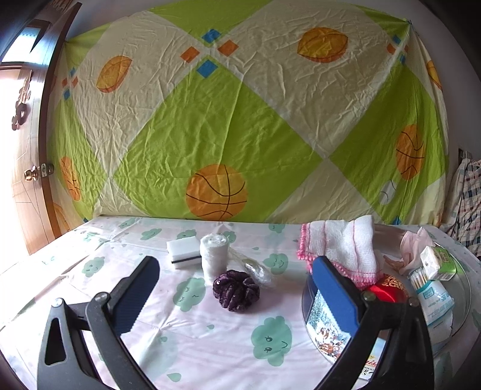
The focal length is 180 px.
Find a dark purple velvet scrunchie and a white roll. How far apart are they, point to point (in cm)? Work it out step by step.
Dark purple velvet scrunchie: at (234, 289), depth ≈ 20.8 cm
White roll: at (214, 245), depth ≈ 22.3 cm
Difference in the image plane ≈ 5.7 cm
Depth difference = 22.3 - 20.8 = 1.5 cm
Straight-line distance = sqrt(difference in the image plane^2 + depth difference^2) = sqrt(5.7^2 + 1.5^2) = 5.9 cm
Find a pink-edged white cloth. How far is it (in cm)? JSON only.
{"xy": [346, 243], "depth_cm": 19.2}
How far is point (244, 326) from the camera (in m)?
0.18
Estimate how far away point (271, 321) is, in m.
0.18
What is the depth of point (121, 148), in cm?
40.9
